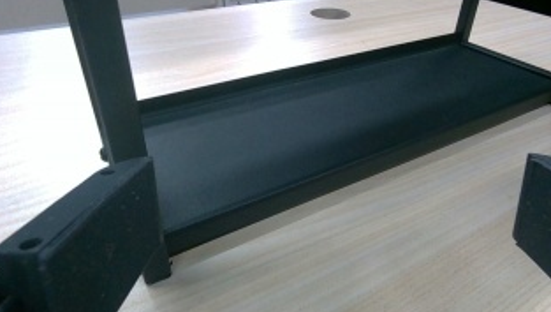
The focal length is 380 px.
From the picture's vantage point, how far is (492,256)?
6.15 inches

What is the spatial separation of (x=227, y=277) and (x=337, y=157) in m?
0.085

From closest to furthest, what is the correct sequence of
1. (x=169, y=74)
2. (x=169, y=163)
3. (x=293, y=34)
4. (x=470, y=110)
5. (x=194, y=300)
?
(x=194, y=300) → (x=169, y=163) → (x=470, y=110) → (x=169, y=74) → (x=293, y=34)

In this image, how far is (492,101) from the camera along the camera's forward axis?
253 mm

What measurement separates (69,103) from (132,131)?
0.553 feet

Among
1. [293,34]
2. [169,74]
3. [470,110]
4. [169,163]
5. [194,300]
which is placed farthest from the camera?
[293,34]

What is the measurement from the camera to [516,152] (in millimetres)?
218

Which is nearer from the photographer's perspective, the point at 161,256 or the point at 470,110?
the point at 161,256

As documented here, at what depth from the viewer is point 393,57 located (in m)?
0.316

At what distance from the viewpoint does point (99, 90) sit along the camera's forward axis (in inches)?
4.82

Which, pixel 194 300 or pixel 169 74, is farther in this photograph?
pixel 169 74

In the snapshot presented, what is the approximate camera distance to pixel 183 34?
37.6 cm

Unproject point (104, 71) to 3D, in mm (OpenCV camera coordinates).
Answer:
(-52, -26, 121)

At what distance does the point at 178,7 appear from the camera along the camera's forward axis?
1.465 meters

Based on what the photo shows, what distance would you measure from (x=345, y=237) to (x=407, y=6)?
434 mm

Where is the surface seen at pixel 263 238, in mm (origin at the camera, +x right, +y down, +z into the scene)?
(-5, 36, 168)

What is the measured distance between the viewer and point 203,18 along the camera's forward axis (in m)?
0.417

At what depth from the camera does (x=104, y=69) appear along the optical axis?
0.396ft

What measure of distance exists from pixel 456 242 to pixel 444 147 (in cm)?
7.7

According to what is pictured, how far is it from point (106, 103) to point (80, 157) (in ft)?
0.348

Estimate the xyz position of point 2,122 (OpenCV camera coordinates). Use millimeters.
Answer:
(-165, -21, 244)

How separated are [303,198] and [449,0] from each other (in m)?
0.492

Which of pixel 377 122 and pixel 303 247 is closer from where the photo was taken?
pixel 303 247
